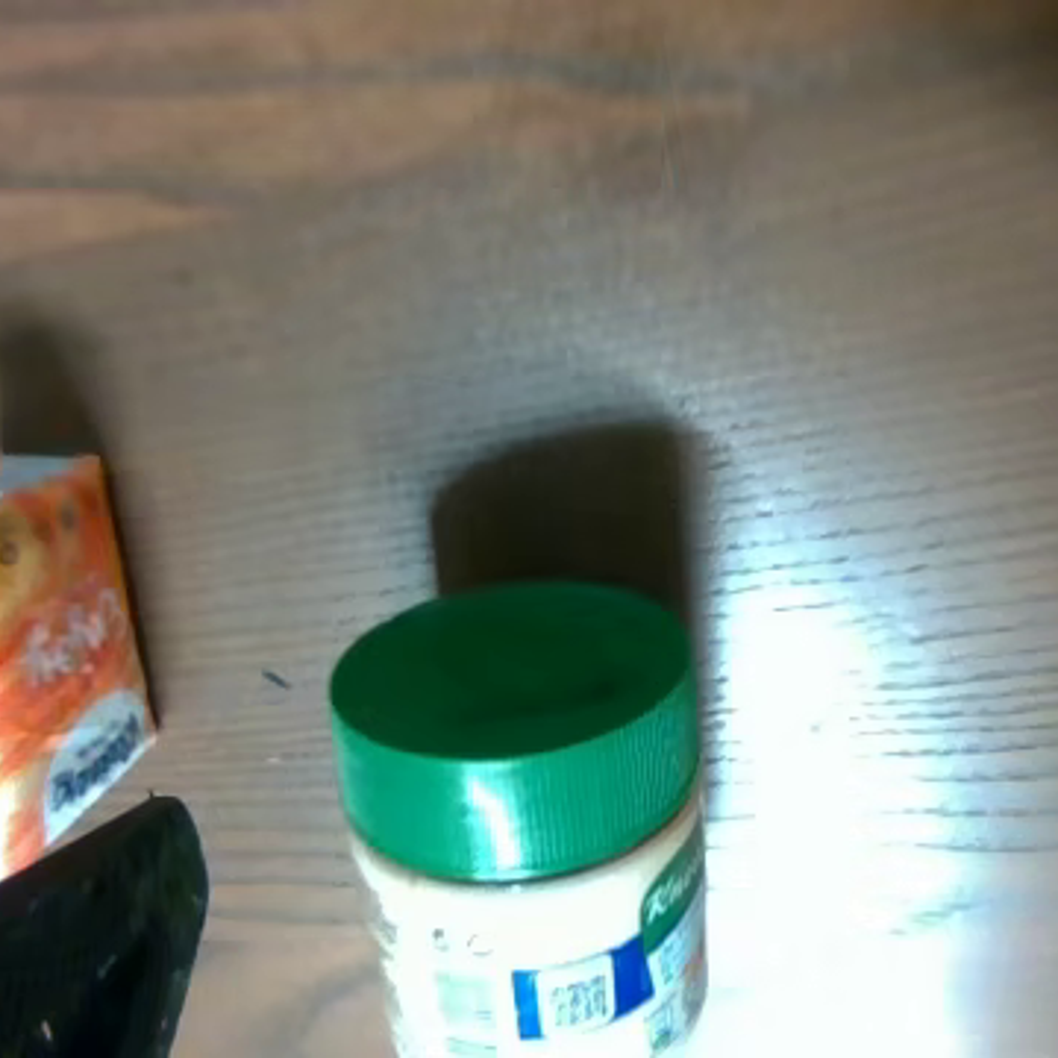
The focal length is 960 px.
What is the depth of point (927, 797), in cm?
21.4
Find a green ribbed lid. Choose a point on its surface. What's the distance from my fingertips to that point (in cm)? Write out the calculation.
Where the fingertips would meet: pixel (650, 874), depth ≈ 9.5 cm
Green ribbed lid: pixel (515, 692), depth ≈ 15.5 cm
Forward = object depth − fingertip depth = 15.5 − 9.5 = 6.0 cm
Right of the fingertips ≈ -2.2 cm
Down from the fingertips ≈ -0.8 cm
Total distance = √(forward² + right² + down²) = √(6.0² + (-2.2)² + (-0.8)²) = 6.4 cm
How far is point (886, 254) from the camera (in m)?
0.173
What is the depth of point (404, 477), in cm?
20.0
